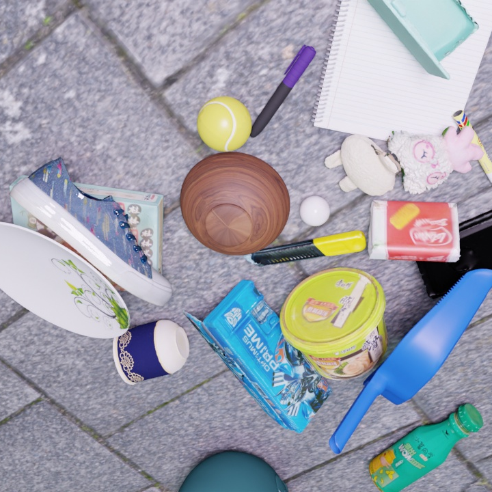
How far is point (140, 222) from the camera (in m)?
0.834
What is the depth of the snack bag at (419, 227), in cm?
81.1
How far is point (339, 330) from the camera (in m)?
0.813
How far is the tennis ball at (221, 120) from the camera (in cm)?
75.1
